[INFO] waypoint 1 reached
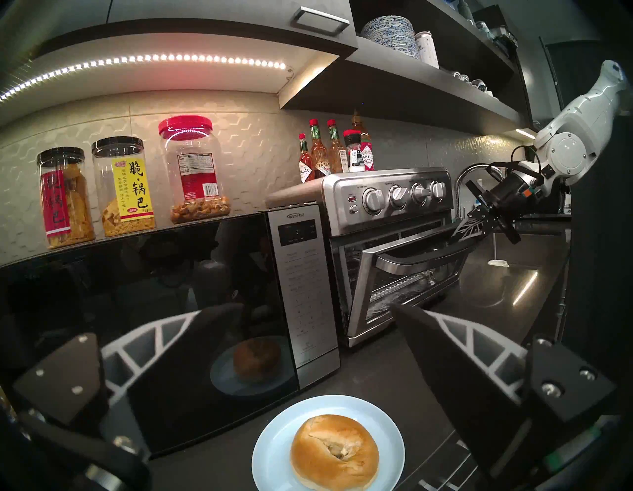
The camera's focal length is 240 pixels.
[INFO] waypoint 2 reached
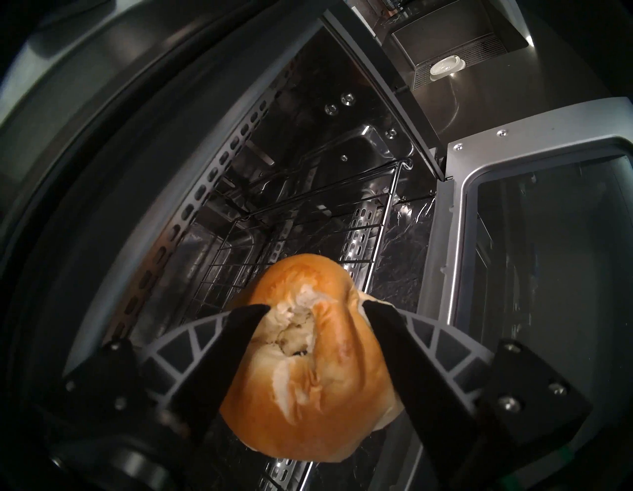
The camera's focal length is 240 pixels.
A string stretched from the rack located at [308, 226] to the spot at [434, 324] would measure 10.0 inches.
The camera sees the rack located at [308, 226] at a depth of 12.9 inches.
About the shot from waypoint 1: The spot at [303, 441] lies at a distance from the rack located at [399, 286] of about 14.7 inches.
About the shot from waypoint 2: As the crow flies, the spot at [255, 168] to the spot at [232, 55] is 8.2 inches.
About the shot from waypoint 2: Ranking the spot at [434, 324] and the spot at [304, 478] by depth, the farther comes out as the spot at [304, 478].
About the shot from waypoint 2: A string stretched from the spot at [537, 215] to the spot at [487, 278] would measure 2.2 inches.
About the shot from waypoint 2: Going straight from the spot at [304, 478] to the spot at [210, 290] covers 10.9 inches.
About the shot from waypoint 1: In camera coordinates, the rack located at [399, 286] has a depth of 21.1 inches.
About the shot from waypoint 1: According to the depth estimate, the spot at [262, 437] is 11.3 inches from the camera.
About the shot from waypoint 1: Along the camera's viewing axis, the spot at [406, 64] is 23.5 inches out.
